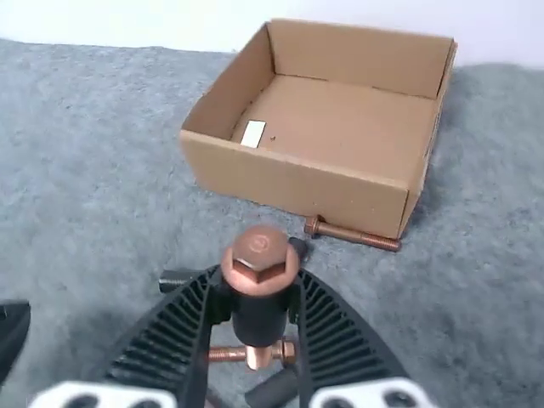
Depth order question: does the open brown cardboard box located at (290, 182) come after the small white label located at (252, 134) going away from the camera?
No

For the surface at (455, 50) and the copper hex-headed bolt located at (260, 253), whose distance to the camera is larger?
surface at (455, 50)

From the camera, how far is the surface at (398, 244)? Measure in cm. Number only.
29.6

